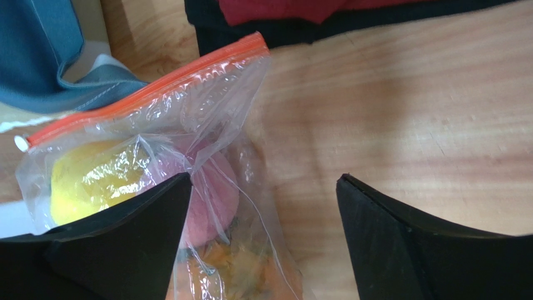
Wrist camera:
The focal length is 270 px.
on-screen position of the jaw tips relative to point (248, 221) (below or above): above
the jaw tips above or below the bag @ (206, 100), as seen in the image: below
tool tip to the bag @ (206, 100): 65 millimeters
